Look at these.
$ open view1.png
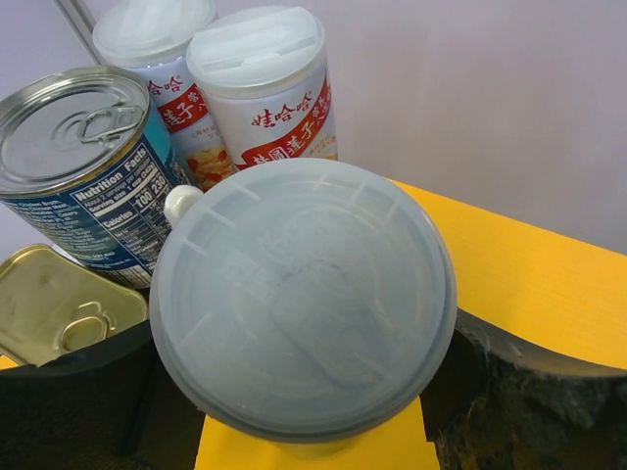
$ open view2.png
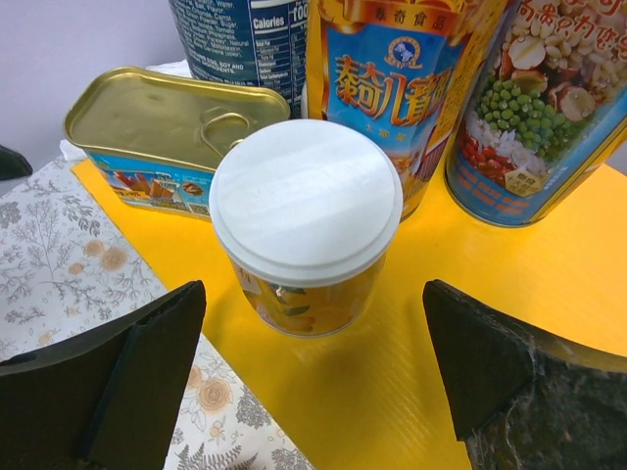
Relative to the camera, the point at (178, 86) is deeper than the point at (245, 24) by 2.8cm.
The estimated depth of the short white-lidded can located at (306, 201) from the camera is 12.5cm.
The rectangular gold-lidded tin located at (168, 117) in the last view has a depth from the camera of 17.8cm.
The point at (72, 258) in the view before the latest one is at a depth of 21.4cm.
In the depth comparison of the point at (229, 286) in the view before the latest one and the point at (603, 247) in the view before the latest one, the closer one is the point at (229, 286) in the view before the latest one.
